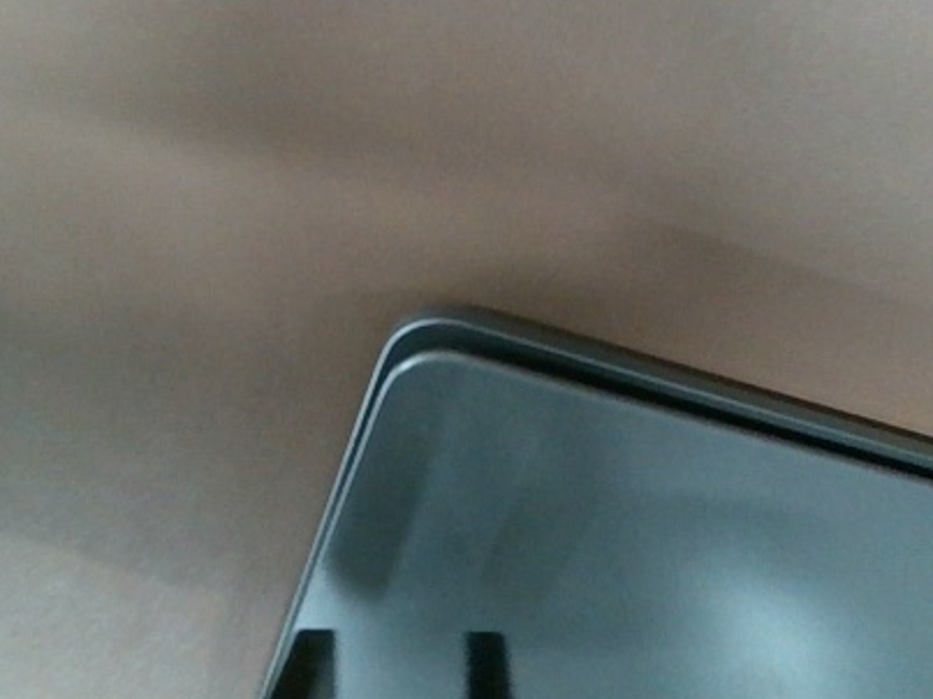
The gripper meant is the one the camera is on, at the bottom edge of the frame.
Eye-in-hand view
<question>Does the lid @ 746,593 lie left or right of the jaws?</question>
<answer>Right, judging by the image.</answer>
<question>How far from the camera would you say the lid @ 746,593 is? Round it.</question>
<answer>Roughly 7 in.</answer>
